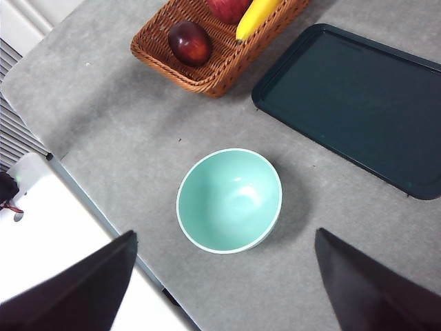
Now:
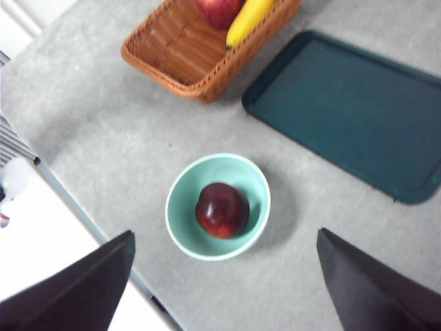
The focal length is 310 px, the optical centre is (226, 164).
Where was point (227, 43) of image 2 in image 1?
[237, 38]
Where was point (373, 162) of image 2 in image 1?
[385, 156]
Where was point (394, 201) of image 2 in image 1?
[407, 195]
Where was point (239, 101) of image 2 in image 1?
[249, 96]
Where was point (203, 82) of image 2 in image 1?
[213, 77]
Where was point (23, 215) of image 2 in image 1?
[35, 209]
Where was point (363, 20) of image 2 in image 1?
[375, 13]
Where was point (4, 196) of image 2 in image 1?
[18, 190]
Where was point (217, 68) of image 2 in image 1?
[227, 63]
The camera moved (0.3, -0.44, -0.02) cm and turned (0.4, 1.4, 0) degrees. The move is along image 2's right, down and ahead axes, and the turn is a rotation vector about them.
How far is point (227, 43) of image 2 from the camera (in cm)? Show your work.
Match in image 1: (237, 38)
Lens distortion: small
Without the rotation = (237, 38) rotated by (-0.4, -1.4, 0) degrees = (229, 41)
Shift in x = 229 - 227 = 2 px, too small to triangulate
Depth by eye ~ 44.8 cm
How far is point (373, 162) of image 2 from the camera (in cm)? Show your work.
Match in image 1: (385, 156)
Lens distortion: small
Without the rotation = (385, 156) rotated by (-0.4, -1.4, 0) degrees = (376, 158)
Shift in y = 158 - 162 = -4 px, too small to triangulate
Depth by eye ~ 36.1 cm
